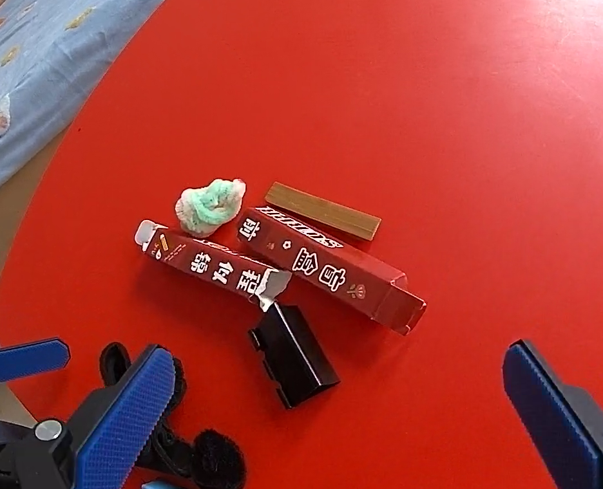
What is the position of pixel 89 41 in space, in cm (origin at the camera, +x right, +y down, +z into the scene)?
(-33.8, -31.1, 49.9)

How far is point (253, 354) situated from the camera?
17.6cm

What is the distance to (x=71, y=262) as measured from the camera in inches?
9.25

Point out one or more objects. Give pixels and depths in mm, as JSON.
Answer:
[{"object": "green-white fluffy wad", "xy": [209, 204], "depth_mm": 197}, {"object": "black pompom", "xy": [221, 466], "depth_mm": 144}, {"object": "wooden strip", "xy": [324, 210], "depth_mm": 188}]

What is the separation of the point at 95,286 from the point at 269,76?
0.569 ft

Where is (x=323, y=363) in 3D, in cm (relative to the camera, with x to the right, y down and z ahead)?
(0.9, 4.9, 15.9)

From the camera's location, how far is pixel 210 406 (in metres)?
0.171

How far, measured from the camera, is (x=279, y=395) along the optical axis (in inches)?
6.49

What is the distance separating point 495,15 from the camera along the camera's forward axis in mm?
216

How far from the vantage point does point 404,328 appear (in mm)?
148

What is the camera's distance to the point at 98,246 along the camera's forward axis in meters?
0.232

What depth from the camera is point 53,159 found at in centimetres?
29.2

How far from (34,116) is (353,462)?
652 millimetres

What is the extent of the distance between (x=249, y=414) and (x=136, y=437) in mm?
83

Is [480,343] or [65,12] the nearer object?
[480,343]

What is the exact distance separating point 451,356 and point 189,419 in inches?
4.83

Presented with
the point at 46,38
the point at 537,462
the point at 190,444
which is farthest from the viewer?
the point at 46,38

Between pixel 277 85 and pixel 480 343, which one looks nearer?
pixel 480 343
